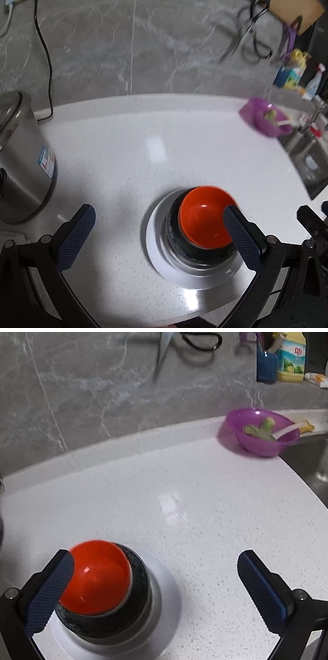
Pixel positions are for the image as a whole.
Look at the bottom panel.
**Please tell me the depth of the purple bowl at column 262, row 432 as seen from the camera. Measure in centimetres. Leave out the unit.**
47.4

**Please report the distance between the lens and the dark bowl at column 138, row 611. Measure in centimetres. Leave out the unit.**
22.7

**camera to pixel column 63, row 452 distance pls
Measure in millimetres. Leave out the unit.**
532

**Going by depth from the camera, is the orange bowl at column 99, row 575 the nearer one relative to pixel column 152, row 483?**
Yes

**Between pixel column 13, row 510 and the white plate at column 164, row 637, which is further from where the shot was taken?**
pixel column 13, row 510

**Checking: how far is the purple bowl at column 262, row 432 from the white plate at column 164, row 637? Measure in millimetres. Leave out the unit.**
515

